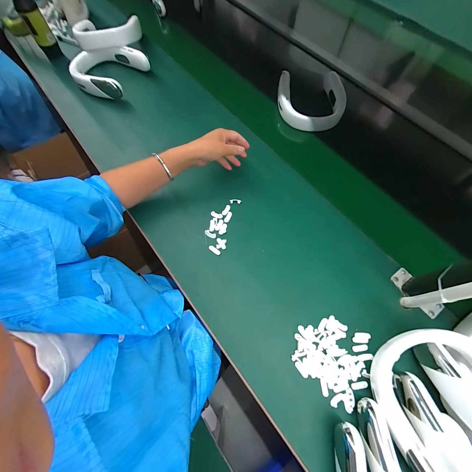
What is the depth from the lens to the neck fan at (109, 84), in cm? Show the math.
Opposite edges: (71, 76), (150, 66)
Real size across the view ≈ 23.5 cm
Size in pixels = √((150 − 71)² + (76 − 66)²) = 80 px
Focal length ≈ 230 px
Distance from the camera = focal length × real size / size in pixels = 230 × 23.5 / 80 = 67.6 cm
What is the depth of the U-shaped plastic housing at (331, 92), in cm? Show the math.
Opposite edges: (277, 101), (346, 101)
Real size across the view ≈ 19.9 cm
Size in pixels = 346 − 277 = 69 px
Distance from the camera = focal length × real size / size in pixels = 230 × 19.9 / 69 = 66.3 cm
